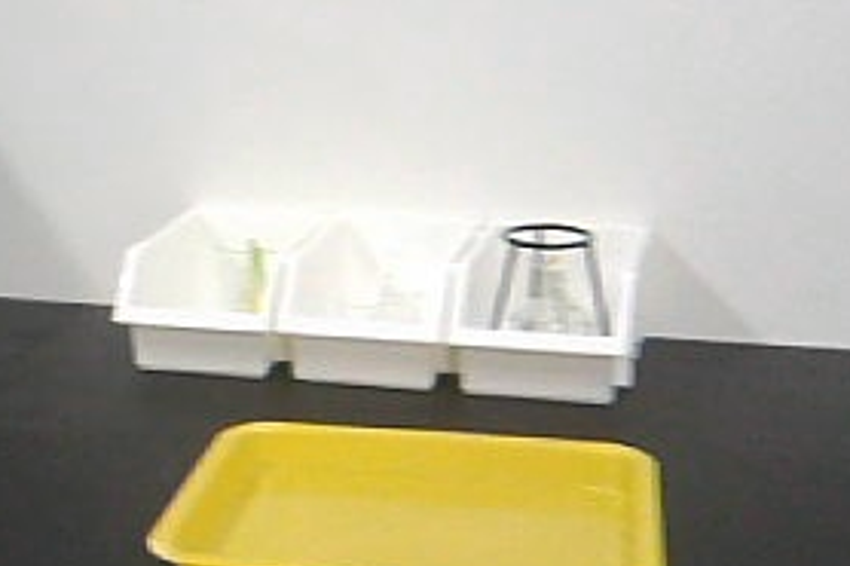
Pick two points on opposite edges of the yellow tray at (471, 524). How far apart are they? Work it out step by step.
Actual size ≈ 33.9 cm
Endpoints: (169, 502), (663, 538)
Apparent size = √((663 − 169)² + (538 − 502)²) = 495 px
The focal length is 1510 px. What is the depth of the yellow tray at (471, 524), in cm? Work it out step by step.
Distance = focal length × actual size ÷ apparent size = 1510 × 33.9 ÷ 495 = 103.4 cm
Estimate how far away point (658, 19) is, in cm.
142.2
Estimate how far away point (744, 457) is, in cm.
121.2
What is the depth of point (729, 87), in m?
1.42
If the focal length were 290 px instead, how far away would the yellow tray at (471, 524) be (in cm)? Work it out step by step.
Distance = focal length × actual size ÷ apparent size = 290 × 33.9 ÷ 495 = 19.9 cm
